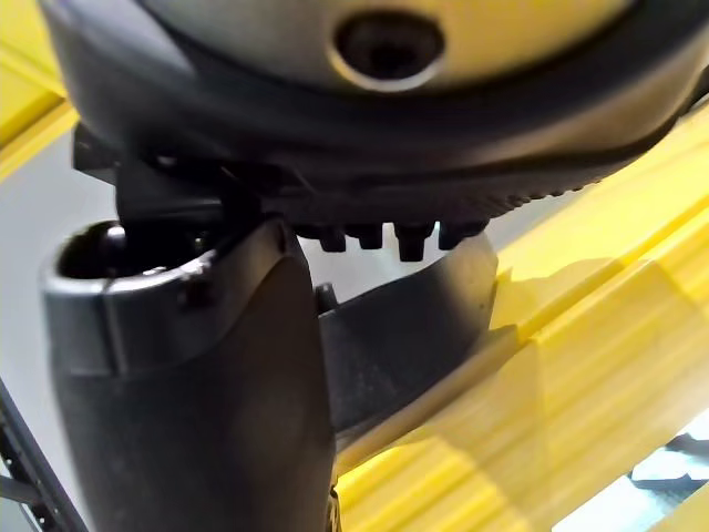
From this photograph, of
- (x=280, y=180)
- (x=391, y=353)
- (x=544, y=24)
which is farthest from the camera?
(x=391, y=353)

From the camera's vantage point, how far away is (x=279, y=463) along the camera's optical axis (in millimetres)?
64

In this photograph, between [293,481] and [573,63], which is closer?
[573,63]

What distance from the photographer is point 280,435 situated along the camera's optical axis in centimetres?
6.4

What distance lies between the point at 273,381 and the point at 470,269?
0.414 ft

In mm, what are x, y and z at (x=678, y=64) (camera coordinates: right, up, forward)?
(47, 31, 48)

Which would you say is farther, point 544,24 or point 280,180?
point 280,180

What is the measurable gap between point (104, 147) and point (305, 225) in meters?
0.04

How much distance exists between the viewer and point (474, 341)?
15.8cm

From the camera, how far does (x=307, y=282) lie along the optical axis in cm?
7.3

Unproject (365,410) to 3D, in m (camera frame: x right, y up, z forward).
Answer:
(0.002, -0.055, 0.134)

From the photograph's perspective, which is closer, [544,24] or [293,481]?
[544,24]

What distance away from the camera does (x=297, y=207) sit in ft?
0.23

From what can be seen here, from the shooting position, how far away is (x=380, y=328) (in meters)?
0.14

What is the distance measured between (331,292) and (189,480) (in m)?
0.10

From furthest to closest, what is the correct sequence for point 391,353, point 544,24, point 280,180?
point 391,353 > point 280,180 > point 544,24

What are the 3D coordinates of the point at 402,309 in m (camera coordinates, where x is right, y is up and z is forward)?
(0.018, -0.016, 0.146)

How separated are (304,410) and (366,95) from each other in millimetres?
61

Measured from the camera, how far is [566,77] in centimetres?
4.8

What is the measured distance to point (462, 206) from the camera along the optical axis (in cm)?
7.3

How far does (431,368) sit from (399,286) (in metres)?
0.04

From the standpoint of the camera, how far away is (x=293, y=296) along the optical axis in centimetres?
6.8
